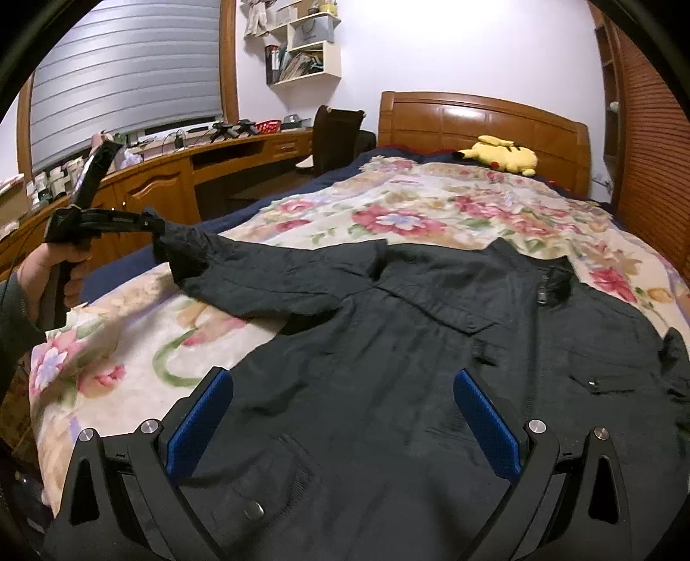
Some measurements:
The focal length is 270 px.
Checking the spot at 363,281 against the headboard at 483,125, the farther from the camera turns out to be the headboard at 483,125.
Looking at the spot at 397,169 and the spot at 393,362, the camera sits closer to the spot at 393,362.
In this image, the depth of the spot at 451,159 is roughly one hundred twenty centimetres.
Relative to the camera, the spot at 332,416 sits at a depth of nineteen centimetres.
